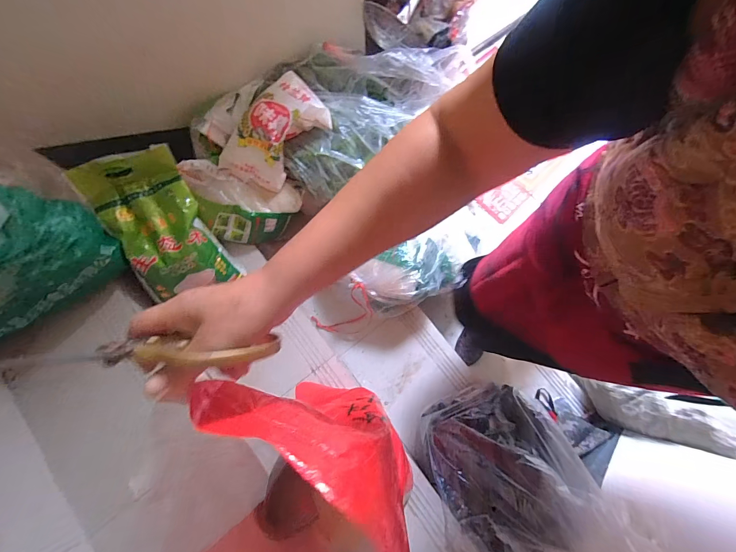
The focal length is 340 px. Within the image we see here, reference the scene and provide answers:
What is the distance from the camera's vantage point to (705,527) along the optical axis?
60.2 cm

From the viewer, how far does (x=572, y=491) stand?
0.665m

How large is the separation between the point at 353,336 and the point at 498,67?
90.2 centimetres

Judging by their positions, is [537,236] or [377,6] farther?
[377,6]

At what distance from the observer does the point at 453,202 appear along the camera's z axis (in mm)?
321

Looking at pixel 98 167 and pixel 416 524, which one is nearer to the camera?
pixel 98 167

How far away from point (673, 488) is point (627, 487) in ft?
0.282

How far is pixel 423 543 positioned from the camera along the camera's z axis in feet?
2.643

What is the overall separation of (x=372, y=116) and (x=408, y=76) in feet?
0.474

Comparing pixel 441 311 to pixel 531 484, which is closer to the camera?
pixel 531 484

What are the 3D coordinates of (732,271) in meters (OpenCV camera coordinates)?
(0.191, -0.002, 0.179)

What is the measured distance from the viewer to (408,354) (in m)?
1.081

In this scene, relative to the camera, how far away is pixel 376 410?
528mm

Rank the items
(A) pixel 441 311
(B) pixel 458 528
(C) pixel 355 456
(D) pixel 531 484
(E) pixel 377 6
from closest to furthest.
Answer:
1. (C) pixel 355 456
2. (D) pixel 531 484
3. (B) pixel 458 528
4. (E) pixel 377 6
5. (A) pixel 441 311

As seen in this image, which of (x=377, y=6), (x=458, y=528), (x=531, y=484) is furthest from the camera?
(x=377, y=6)

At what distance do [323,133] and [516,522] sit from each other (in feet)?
3.262

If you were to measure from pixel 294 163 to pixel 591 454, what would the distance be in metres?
1.176

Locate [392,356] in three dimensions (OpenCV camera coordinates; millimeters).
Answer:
(76, 252, 1075)

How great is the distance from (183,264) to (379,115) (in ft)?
2.022

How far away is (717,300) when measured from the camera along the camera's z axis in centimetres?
18.9

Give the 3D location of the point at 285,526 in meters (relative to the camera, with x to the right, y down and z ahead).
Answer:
(-0.130, 0.396, 0.543)

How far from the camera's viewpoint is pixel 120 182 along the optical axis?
0.720 metres

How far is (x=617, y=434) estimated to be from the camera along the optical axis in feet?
3.367
